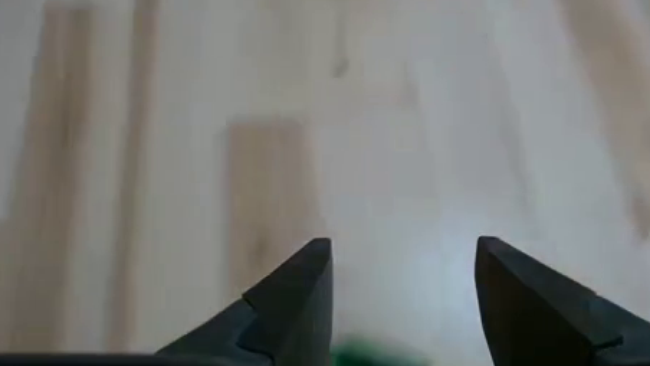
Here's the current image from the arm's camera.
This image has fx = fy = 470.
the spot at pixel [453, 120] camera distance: 21.3 cm
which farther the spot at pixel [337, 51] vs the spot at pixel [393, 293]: the spot at pixel [337, 51]
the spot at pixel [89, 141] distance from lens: 21.1 cm
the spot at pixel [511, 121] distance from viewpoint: 21.2 cm
